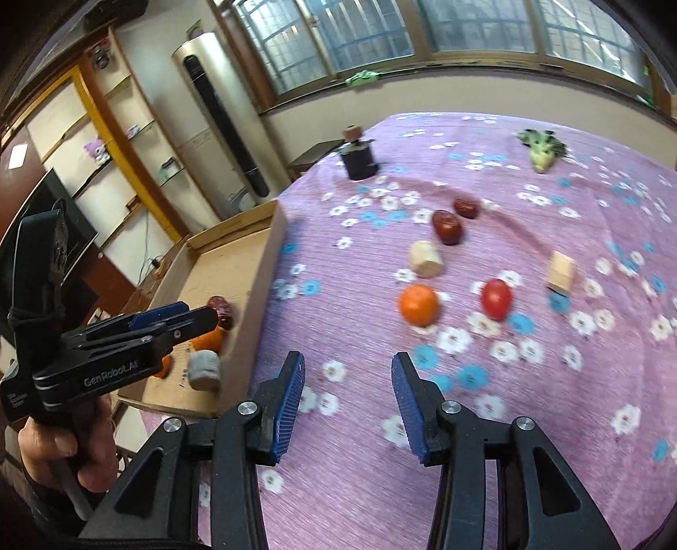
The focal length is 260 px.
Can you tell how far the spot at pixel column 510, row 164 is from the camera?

32 cm

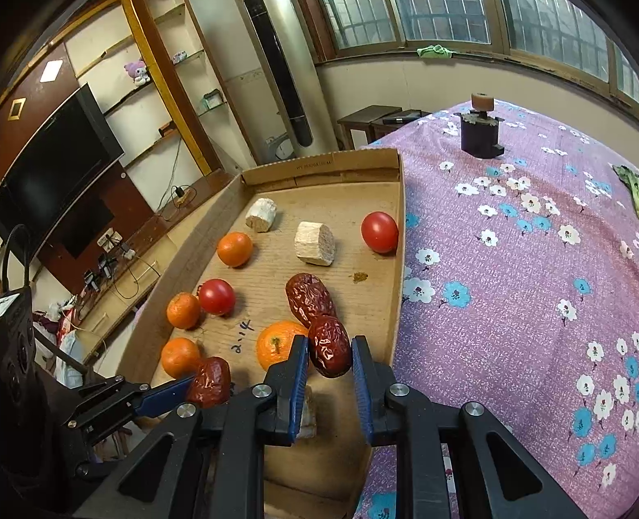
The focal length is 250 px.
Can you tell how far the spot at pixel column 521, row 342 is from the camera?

12 cm

